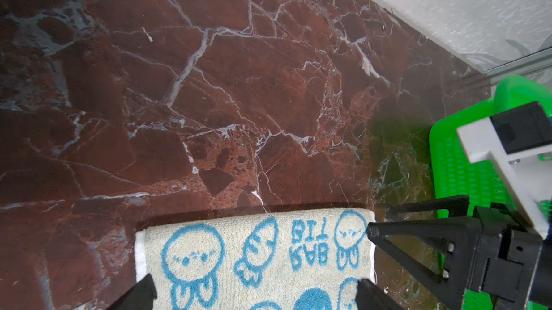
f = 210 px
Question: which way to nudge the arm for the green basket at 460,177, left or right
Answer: That's right.

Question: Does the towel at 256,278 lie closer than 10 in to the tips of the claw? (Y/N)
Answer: Y.

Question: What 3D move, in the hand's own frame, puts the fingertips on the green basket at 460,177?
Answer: You'd move 11.9 in to the right, 2.1 in down and 8.0 in forward.

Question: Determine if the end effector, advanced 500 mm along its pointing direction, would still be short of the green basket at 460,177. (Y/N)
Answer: N.

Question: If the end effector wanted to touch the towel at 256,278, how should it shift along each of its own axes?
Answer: The hand-frame displacement from the fingertips to the towel at 256,278 is 0.1 in to the right, 3.3 in down and 2.9 in forward.

